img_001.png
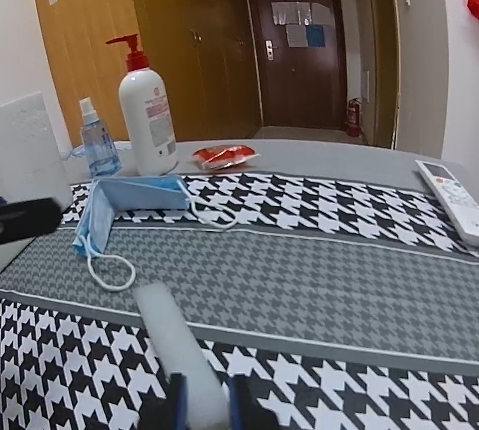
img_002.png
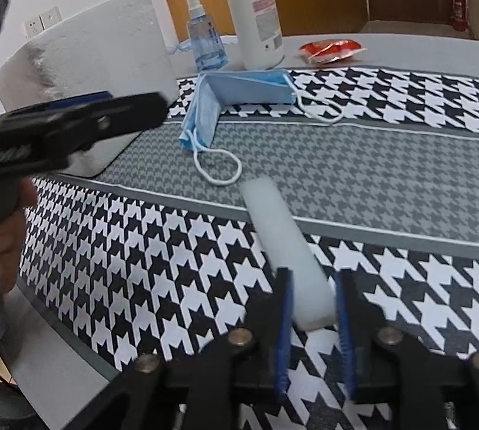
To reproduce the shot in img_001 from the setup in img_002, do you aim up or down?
Up

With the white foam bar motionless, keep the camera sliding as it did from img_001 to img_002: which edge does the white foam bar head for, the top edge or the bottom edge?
The top edge

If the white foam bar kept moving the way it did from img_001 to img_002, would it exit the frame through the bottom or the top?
The top

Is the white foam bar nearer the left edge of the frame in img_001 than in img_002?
Yes

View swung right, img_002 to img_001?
Yes

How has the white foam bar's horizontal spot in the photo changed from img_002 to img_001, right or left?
Left

